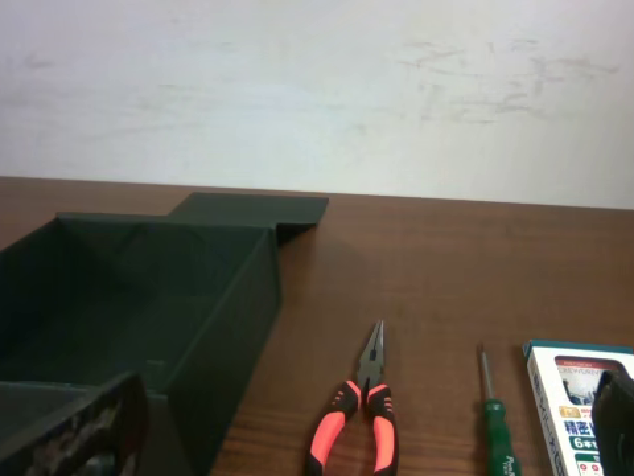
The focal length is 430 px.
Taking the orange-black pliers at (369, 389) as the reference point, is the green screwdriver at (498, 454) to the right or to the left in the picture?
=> Right
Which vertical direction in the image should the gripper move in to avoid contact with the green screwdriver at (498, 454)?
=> Up
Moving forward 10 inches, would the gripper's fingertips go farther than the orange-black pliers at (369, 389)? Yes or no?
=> Yes
